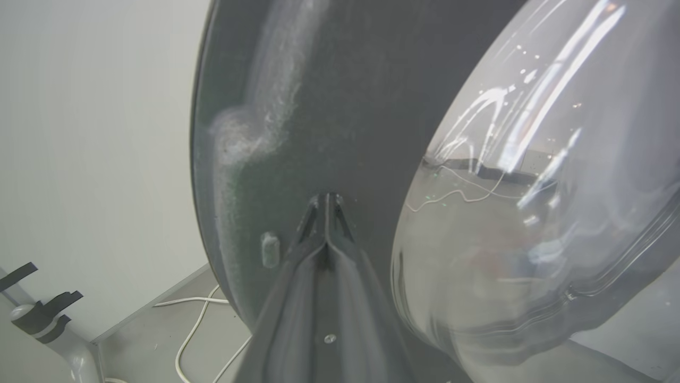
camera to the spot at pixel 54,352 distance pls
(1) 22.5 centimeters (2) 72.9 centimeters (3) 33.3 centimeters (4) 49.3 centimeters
4

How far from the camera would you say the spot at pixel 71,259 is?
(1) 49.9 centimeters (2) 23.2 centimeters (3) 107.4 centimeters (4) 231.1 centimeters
1

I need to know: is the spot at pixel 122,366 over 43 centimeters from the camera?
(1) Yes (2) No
1

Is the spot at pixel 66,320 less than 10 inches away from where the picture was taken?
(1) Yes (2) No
2

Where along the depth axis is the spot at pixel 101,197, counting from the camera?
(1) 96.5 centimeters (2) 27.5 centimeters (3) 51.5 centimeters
3

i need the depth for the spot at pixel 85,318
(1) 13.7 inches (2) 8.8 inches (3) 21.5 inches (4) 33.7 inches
3

